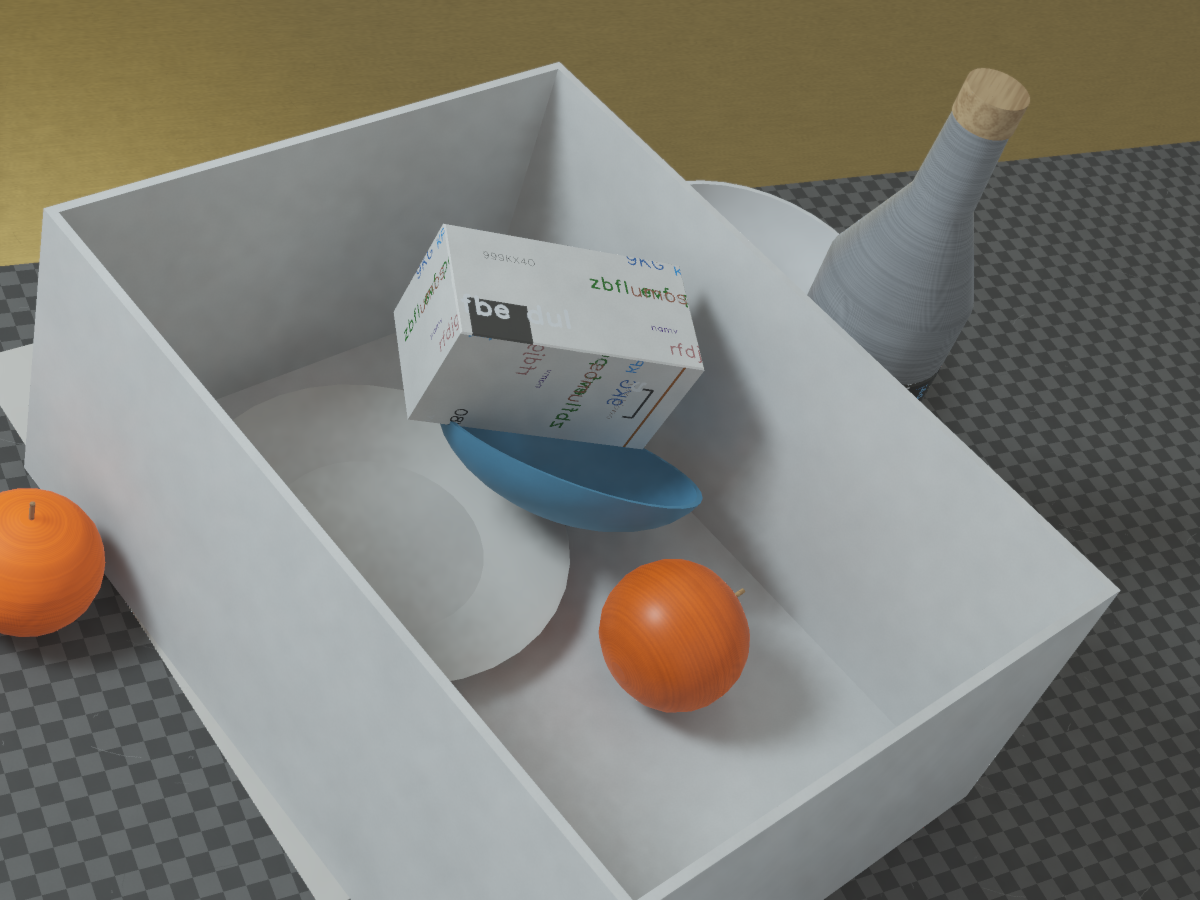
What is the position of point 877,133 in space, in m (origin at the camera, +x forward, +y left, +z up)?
(2.890, -0.429, 0.490)

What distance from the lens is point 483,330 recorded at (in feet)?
2.800

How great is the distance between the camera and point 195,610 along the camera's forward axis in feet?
2.731

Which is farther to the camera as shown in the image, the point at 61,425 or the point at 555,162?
the point at 555,162

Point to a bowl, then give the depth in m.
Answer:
(579, 468), 0.999 m

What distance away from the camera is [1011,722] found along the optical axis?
881mm

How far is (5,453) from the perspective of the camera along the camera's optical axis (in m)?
0.929

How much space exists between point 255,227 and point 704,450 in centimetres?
26.5

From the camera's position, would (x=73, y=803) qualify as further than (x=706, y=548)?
No

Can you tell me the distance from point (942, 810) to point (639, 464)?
23.8 centimetres

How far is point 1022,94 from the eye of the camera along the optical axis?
32.84 inches

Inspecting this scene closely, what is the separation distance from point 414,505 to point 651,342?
0.531ft

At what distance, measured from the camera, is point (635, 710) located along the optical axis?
0.922 metres

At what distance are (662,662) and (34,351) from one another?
326 mm

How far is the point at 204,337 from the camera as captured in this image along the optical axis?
94.2 cm

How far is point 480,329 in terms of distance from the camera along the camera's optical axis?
0.853m

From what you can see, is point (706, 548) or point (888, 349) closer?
point (888, 349)

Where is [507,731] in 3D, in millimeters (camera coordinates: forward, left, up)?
(893, 44, -135)
